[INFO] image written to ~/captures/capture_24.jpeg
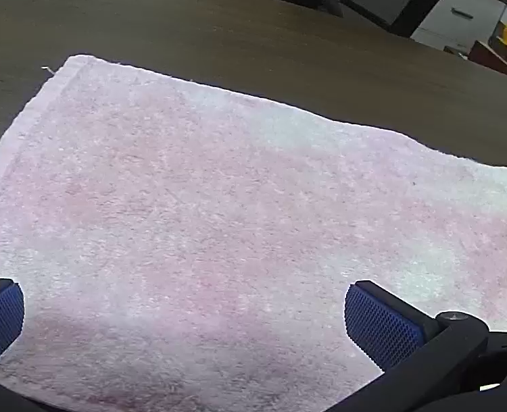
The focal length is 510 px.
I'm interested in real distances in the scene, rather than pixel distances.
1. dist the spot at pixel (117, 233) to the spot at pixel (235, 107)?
16.0 cm.
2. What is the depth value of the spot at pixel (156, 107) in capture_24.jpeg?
31.8 cm.
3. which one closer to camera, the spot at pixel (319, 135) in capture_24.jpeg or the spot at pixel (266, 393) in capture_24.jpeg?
The spot at pixel (266, 393) in capture_24.jpeg.
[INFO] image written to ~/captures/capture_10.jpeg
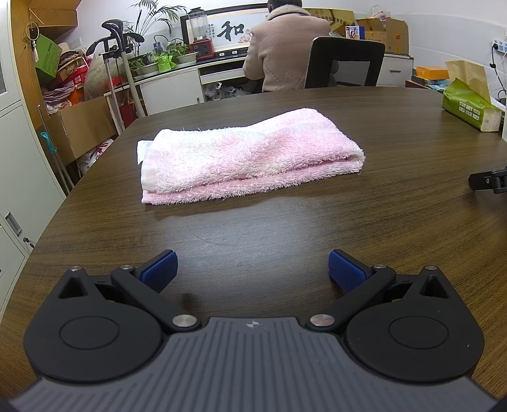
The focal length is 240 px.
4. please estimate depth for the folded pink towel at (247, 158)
22.9 cm.
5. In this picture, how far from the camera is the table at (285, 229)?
19.1 cm.
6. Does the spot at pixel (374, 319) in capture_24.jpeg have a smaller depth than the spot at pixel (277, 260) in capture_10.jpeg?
Yes.
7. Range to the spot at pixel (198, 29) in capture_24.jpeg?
46.3 cm.
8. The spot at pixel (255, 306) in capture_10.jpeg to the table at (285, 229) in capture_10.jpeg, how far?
7.2 cm.
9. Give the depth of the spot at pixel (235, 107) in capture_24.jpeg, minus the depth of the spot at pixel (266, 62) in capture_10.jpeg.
-68.8 cm.
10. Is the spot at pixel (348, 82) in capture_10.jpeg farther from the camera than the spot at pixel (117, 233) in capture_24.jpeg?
Yes.
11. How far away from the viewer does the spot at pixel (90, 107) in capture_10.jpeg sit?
124.6 cm.
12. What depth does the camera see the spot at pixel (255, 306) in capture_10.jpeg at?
13.9 cm.
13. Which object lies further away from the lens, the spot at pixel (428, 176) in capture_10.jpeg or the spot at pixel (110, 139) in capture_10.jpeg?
The spot at pixel (110, 139) in capture_10.jpeg.
